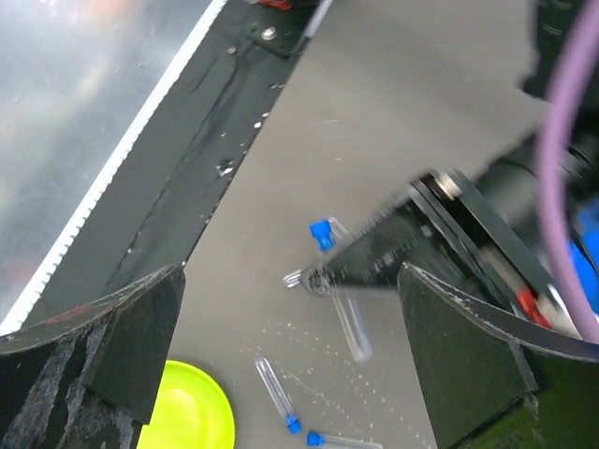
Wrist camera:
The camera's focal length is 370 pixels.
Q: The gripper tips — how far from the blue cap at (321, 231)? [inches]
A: 3 inches.
